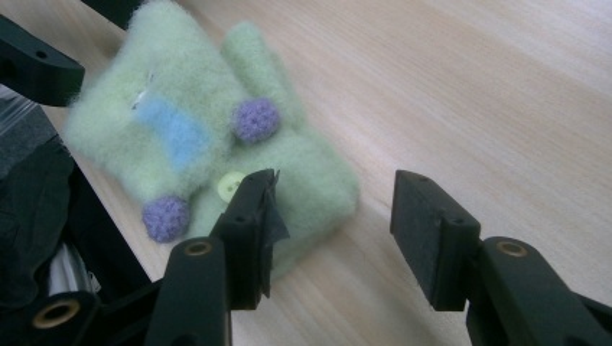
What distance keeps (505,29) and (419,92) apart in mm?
52

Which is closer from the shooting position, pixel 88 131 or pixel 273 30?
pixel 88 131

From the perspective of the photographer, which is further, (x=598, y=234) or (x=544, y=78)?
(x=544, y=78)

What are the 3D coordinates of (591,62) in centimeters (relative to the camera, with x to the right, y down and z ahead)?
(12.1, -4.7, 13.3)

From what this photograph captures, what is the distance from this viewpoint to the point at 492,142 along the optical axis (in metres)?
0.129

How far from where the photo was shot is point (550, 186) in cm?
11.9

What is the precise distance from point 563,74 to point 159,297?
0.556 feet

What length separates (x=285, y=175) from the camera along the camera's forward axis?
0.112m

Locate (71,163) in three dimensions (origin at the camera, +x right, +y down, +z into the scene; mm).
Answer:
(-200, -8, 266)

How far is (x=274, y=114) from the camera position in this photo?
128mm

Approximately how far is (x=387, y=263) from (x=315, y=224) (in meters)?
0.031

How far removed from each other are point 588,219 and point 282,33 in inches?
6.30

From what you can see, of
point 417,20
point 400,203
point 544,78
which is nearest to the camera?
point 400,203

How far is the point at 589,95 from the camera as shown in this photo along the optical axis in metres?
0.128

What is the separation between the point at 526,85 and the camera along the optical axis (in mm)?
135

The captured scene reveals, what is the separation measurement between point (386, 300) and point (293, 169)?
60 millimetres

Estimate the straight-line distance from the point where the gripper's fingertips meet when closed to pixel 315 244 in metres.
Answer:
0.028

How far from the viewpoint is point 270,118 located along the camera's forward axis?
126 mm

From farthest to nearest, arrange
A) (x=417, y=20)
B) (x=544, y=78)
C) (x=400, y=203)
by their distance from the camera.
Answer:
1. (x=417, y=20)
2. (x=544, y=78)
3. (x=400, y=203)

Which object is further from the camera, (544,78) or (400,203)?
(544,78)

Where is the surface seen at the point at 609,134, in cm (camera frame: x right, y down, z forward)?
(11.8, -1.5, 12.1)

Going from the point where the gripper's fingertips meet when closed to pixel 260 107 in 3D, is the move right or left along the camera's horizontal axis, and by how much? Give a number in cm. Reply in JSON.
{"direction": "left", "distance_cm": 2.7}

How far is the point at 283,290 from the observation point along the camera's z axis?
12.4 cm

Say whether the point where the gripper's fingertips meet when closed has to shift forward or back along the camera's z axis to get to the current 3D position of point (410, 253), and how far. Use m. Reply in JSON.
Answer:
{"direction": "back", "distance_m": 0.027}

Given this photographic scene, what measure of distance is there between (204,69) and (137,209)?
0.251 ft

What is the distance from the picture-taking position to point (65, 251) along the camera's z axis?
25.1 centimetres

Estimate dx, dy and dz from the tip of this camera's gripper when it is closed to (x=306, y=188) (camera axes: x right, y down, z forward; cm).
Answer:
(-0.8, -0.1, 0.3)
